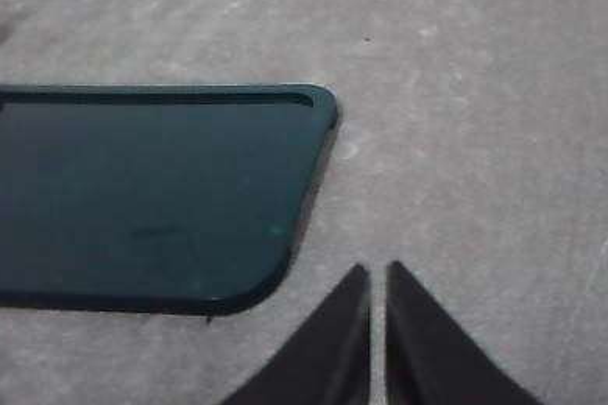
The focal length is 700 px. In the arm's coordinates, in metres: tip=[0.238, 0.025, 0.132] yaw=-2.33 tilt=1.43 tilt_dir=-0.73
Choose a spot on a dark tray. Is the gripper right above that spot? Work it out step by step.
Dark tray: pixel (97, 189)
Spot straight below the gripper: below the image
Gap right in the image: about -0.151 m
Gap up in the image: about 0.190 m
Image right, in the arm's axes = (cos(yaw), sin(yaw)) = (cos(-2.33), sin(-2.33)) = (-0.688, -0.725)
Image up, in the arm's axes = (-sin(yaw), cos(yaw)) = (0.725, -0.688)
Move = gap right * image right + gap up * image up = -0.151 * (-0.688, -0.725) + 0.190 * (0.725, -0.688) = (0.242, -0.021) m
New position = tip + move = (0.238, 0.025) + (0.242, -0.021) = (0.480, 0.004) m
Length of the move = sqrt(0.242^2 + (-0.021)^2) = 0.243 m
Lined up (within 0.02 m)? 0.243 >= 0.02, so no
